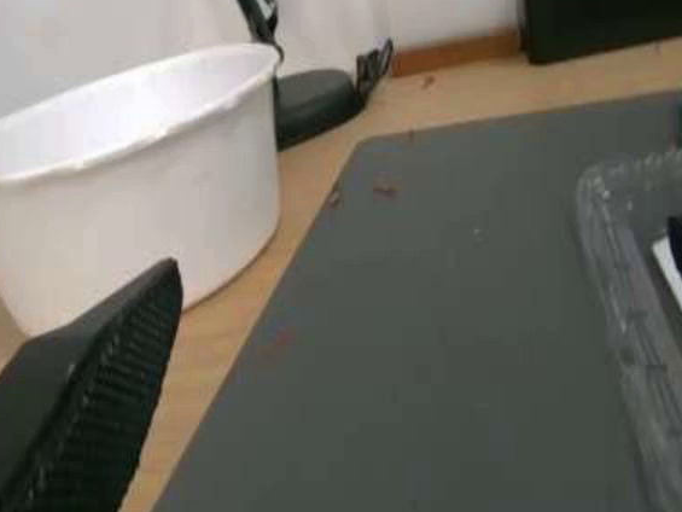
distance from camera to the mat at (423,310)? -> Around 0.302 meters
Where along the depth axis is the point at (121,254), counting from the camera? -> Around 0.336 meters
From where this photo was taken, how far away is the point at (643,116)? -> Around 0.423 meters
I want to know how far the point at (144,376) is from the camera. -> Around 0.103 meters
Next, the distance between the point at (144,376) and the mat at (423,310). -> Around 0.213 meters
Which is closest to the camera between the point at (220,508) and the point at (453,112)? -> The point at (220,508)
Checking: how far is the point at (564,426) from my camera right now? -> Around 0.220 meters
